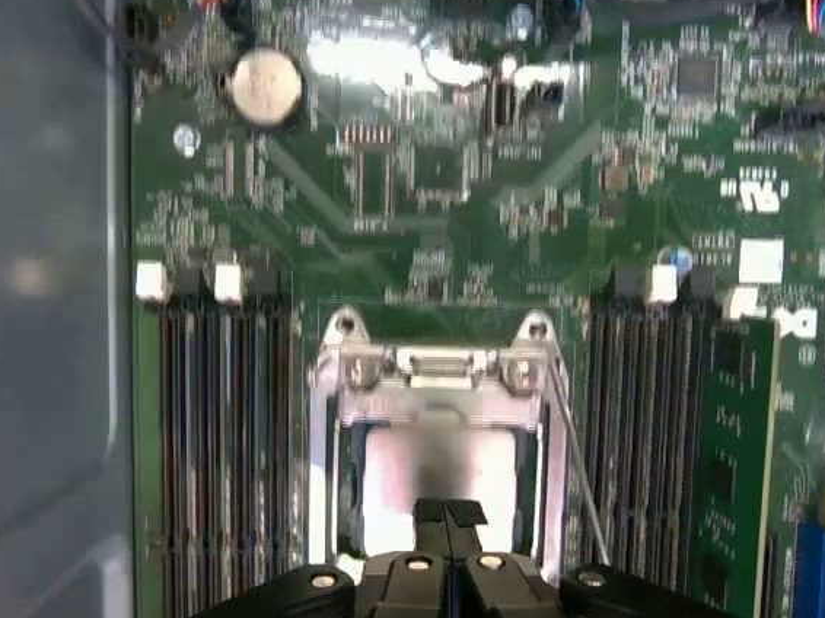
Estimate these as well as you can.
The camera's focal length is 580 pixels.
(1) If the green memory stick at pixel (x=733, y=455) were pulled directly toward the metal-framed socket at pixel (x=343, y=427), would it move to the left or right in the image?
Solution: left
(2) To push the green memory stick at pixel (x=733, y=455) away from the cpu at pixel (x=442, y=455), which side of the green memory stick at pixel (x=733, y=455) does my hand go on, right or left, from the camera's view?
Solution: left
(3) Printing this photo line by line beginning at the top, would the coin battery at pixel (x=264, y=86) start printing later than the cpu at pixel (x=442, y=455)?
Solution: no
